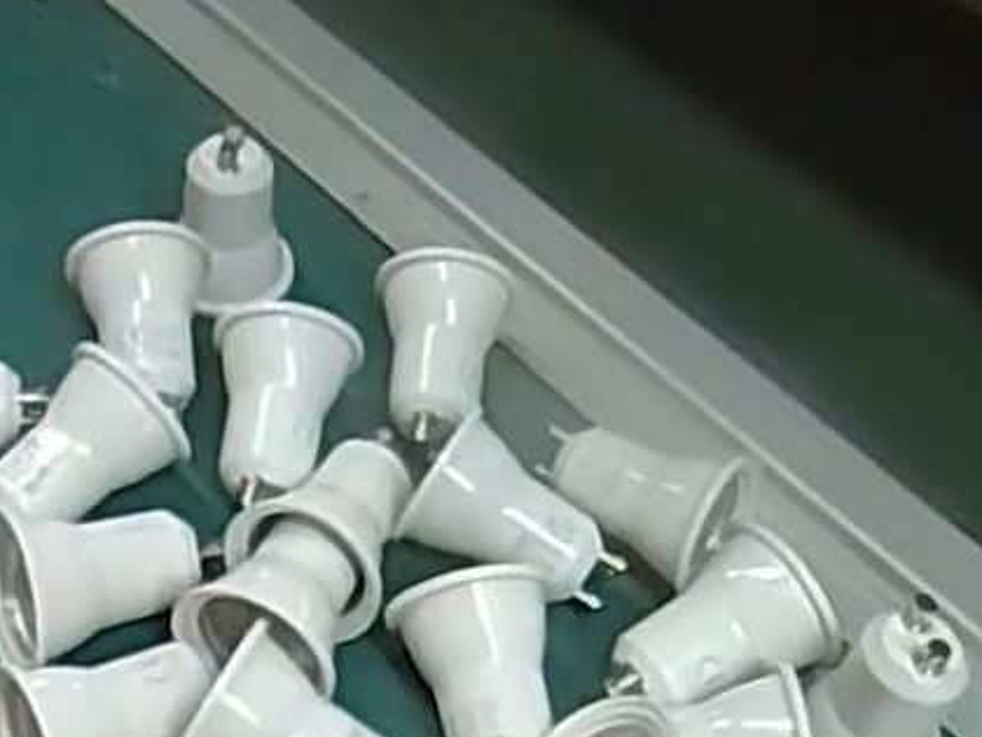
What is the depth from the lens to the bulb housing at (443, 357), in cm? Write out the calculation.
Edges: (433, 246), (433, 441)
True span parallel to the image plane ≈ 4.6 cm
Apparent span = 441 - 246 = 195 px
Focal length ≈ 1570 px
Distance from the camera = focal length * true span / apparent span = 1570 * 4.6 / 195 = 37.0 cm
